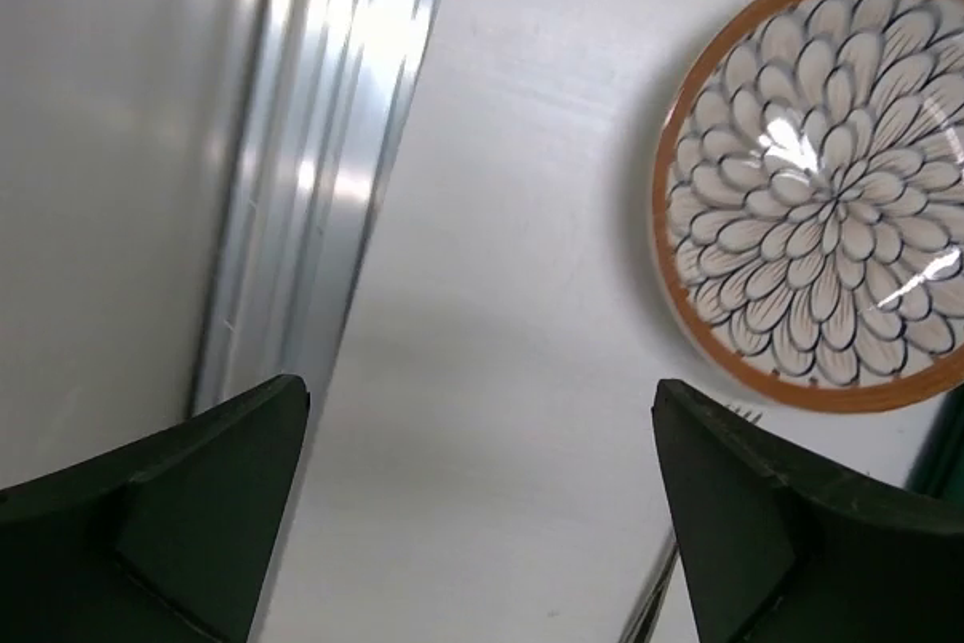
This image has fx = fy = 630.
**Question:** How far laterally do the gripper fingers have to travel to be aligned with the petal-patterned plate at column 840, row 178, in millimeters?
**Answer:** The TCP must translate sideways to align with the petal-patterned plate at column 840, row 178, by 172 millimeters right.

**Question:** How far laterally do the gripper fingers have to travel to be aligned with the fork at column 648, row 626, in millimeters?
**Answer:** The TCP must translate sideways to align with the fork at column 648, row 626, by 90 millimeters right.

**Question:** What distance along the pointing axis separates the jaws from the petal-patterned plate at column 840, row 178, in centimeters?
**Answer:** In the gripper's forward direction, the gap from the tips to the petal-patterned plate at column 840, row 178 measures 16.8 centimeters.

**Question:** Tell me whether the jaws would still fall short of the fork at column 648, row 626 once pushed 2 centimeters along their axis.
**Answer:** No

